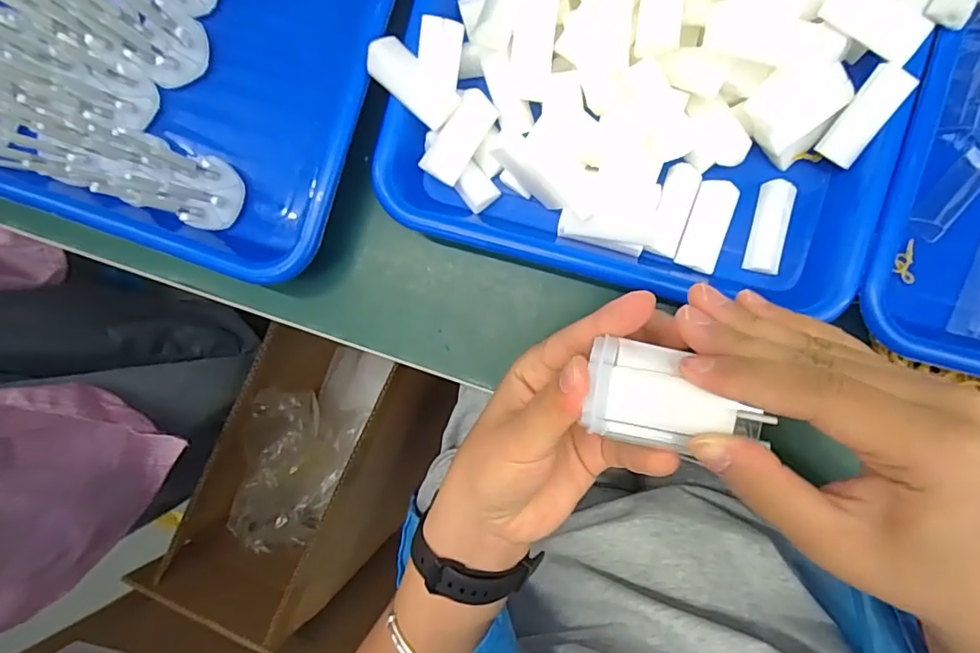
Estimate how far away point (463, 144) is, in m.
0.265
